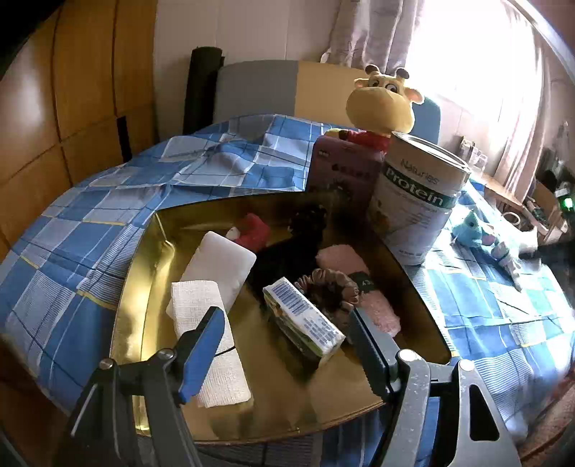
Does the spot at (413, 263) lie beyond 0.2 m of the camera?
Yes.
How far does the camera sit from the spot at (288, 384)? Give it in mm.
168 mm.
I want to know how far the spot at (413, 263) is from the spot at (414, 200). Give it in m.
0.103 m.
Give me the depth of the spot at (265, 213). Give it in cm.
31.7 cm.
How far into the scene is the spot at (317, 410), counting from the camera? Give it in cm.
15.0 cm.
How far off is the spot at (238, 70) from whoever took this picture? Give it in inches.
29.0 in.
